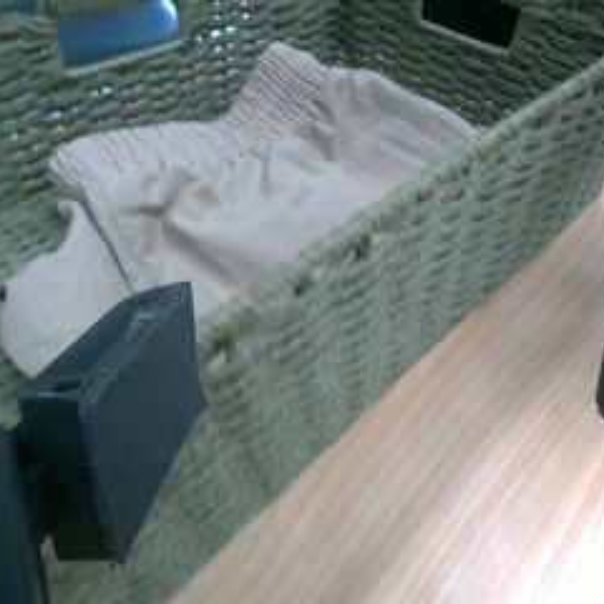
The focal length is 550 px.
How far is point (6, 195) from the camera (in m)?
0.334
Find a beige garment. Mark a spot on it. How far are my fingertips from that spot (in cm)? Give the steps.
Where the fingertips would meet: at (396, 338), depth ~ 11.4 cm
Beige garment: at (210, 195), depth ~ 29.6 cm
Forward = object depth - fingertip depth = 29.6 - 11.4 = 18.2 cm
Right of the fingertips ~ -8.5 cm
Down from the fingertips ~ -6.6 cm
Distance = sqrt(forward**2 + right**2 + down**2) = sqrt(18.2**2 + (-8.5)**2 + (-6.6)**2) = 21.1 cm
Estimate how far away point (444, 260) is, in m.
0.223
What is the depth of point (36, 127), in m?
0.325
